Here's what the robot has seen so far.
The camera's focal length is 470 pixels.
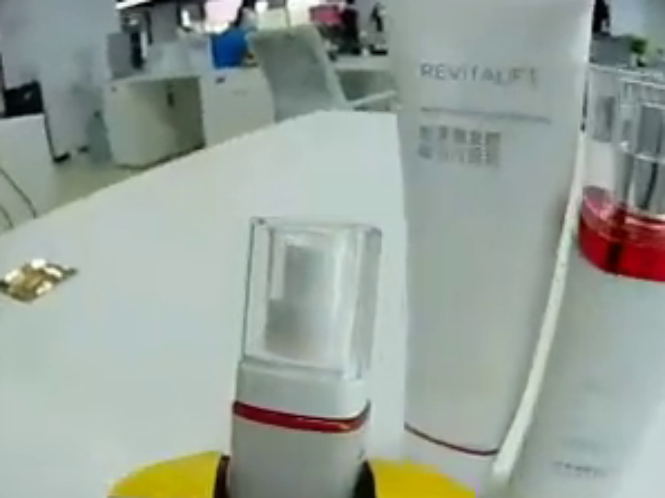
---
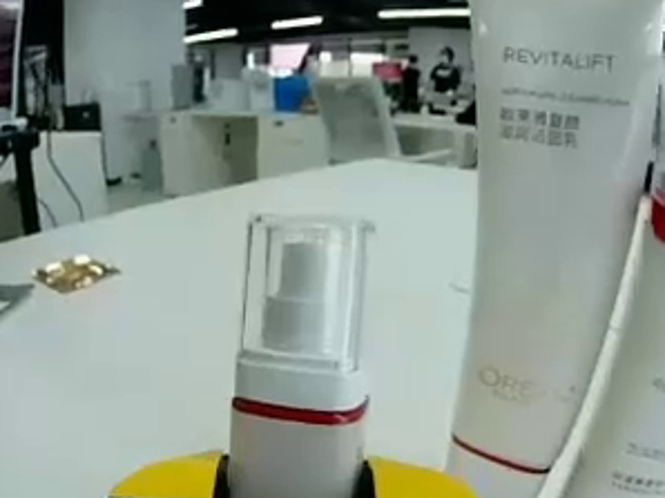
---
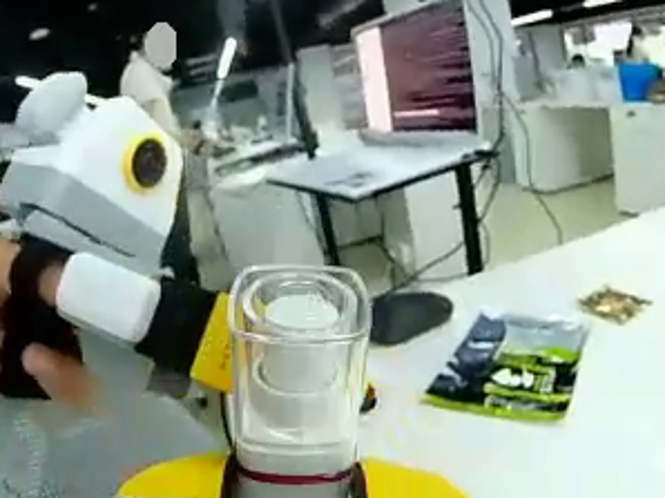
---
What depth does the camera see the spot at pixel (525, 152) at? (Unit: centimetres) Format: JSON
{"answer_cm": 342.4}

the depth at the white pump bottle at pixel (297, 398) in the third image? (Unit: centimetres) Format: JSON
{"answer_cm": 9.2}

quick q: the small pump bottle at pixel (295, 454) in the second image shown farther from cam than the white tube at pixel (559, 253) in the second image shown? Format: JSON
{"answer": false}

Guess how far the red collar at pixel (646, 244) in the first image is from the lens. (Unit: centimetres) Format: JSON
{"answer_cm": 9.3}

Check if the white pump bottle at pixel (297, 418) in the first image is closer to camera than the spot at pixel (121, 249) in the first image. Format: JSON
{"answer": true}

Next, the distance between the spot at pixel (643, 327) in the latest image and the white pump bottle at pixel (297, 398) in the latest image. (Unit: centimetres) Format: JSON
{"answer_cm": 40.5}

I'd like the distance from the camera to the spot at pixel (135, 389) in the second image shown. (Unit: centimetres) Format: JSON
{"answer_cm": 22.6}

